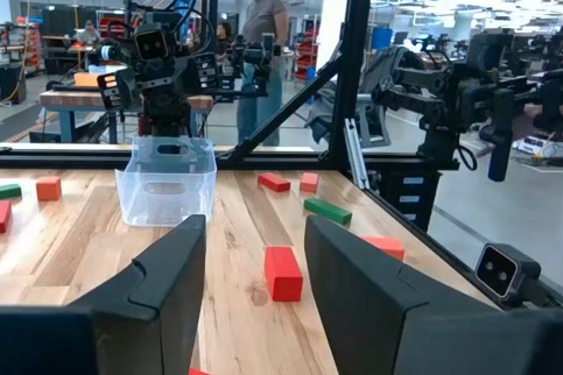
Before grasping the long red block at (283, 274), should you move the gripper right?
Yes.

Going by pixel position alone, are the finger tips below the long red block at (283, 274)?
No.

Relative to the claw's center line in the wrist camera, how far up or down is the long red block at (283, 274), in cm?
Down 17.5 cm.

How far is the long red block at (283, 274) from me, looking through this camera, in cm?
About 38.1 cm.

